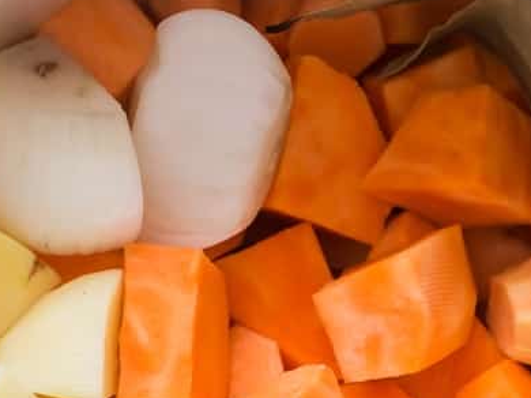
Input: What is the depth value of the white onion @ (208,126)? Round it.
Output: Measured from the camera, the white onion @ (208,126) is 18 inches away.
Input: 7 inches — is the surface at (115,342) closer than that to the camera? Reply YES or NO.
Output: NO
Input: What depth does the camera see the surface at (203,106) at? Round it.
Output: The camera sees the surface at (203,106) at a depth of 18 inches.
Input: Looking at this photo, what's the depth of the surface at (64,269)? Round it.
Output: The camera's distance to the surface at (64,269) comes out to 18 inches.
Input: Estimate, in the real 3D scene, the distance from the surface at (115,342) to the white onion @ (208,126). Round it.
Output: A straight line from the surface at (115,342) to the white onion @ (208,126) would be 2 inches long.
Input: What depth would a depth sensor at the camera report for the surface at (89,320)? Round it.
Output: The distance between the lens and the surface at (89,320) is 18 inches.
